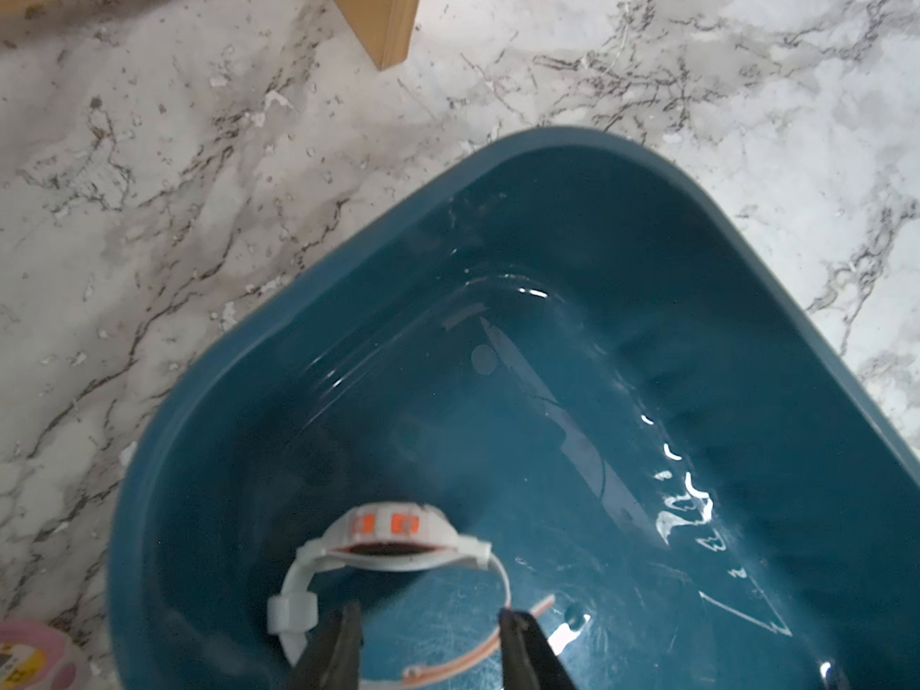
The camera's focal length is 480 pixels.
Operator: How long is a straight line from the fingertips to the white-and-orange plastic wristwatch near (395, 541), in centimetres? Just the number.
Robot: 3.5
